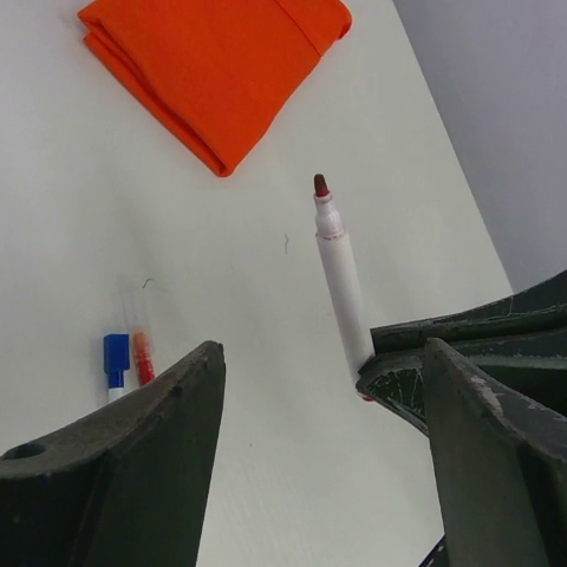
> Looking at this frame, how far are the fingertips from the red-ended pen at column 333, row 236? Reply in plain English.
The red-ended pen at column 333, row 236 lies roughly 34 millimetres from the fingertips.
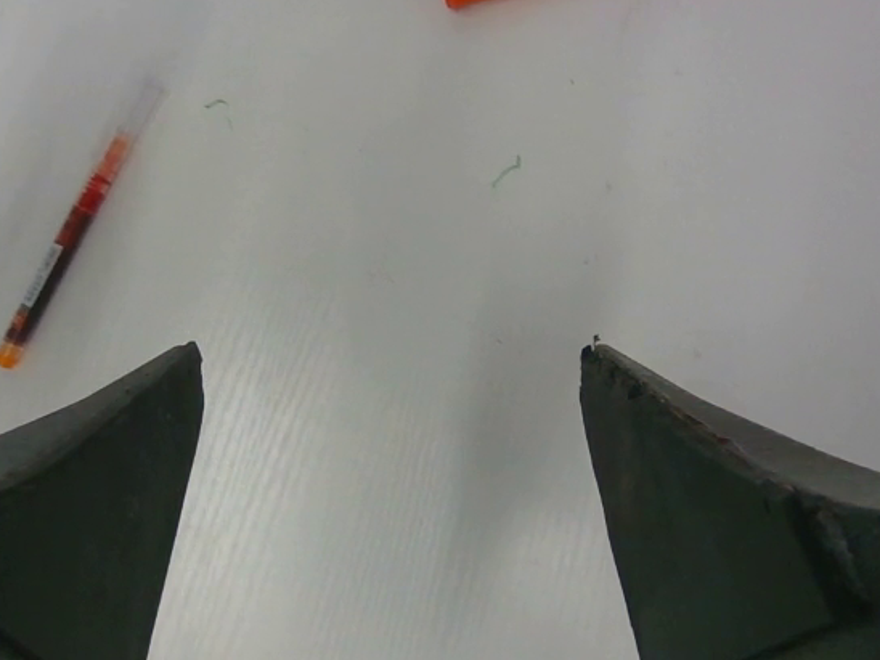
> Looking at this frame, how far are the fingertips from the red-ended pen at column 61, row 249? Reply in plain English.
The red-ended pen at column 61, row 249 lies roughly 214 millimetres from the fingertips.
